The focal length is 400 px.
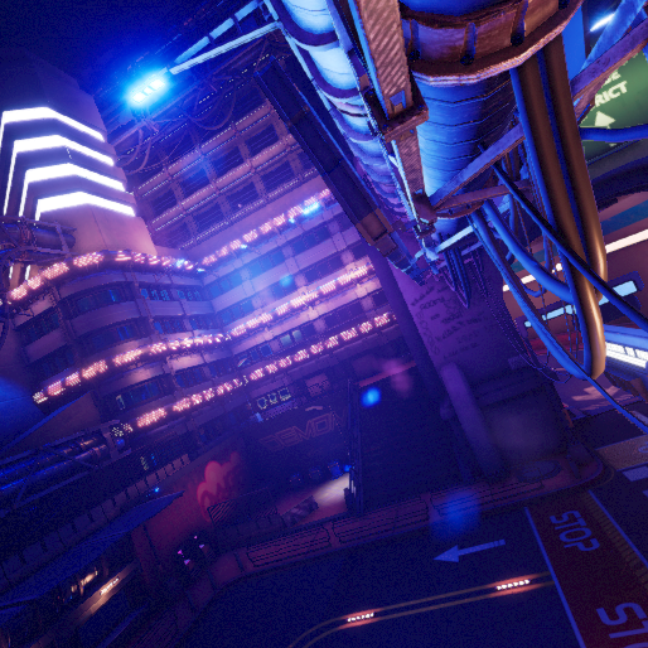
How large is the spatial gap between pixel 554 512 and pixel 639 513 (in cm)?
292

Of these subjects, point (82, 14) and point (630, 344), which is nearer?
point (630, 344)

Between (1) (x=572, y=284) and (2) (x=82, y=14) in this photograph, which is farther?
(2) (x=82, y=14)

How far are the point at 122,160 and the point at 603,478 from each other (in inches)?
2111

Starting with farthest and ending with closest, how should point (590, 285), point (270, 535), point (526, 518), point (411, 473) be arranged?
point (270, 535) → point (411, 473) → point (526, 518) → point (590, 285)

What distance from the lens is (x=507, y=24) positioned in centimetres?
260

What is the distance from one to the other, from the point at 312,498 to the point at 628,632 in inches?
756

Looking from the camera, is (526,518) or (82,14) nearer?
(526,518)

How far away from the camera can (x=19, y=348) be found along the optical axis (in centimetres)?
3050

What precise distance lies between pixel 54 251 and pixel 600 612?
1345 inches

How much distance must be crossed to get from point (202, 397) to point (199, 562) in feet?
39.1

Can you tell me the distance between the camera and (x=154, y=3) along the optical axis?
3987cm

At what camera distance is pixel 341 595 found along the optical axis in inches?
656

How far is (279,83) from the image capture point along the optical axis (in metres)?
5.71

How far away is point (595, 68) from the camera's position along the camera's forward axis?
3.31m

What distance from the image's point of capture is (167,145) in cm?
5011

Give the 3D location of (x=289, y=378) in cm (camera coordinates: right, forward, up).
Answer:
(-336, 3872, -531)

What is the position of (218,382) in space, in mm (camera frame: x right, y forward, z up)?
(-9457, 36039, -5284)

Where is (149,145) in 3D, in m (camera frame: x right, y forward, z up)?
(-19.38, 44.98, 19.73)

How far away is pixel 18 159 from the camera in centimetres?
3070

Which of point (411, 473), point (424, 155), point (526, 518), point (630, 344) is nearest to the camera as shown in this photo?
point (424, 155)

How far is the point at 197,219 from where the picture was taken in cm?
4985

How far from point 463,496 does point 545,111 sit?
20.5 m
